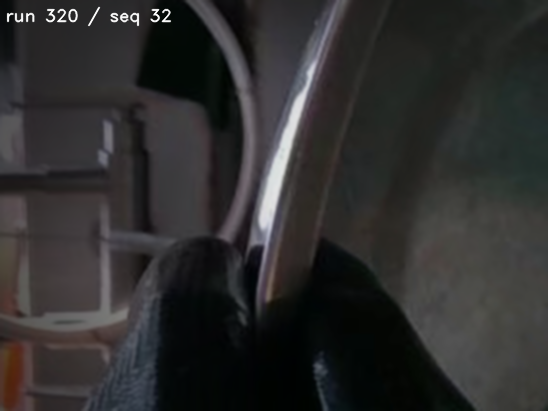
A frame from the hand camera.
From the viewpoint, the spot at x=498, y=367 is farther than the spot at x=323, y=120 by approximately 86 mm.
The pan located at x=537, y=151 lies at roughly 148 mm from the camera.
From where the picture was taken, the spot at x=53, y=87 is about 475 mm away.
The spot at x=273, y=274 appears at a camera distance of 78 mm.
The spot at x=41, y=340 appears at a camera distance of 474 mm.
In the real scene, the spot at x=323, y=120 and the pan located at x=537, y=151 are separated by 86 mm, point to point.
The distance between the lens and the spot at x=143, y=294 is 77 mm.
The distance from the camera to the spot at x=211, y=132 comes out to 507 mm.
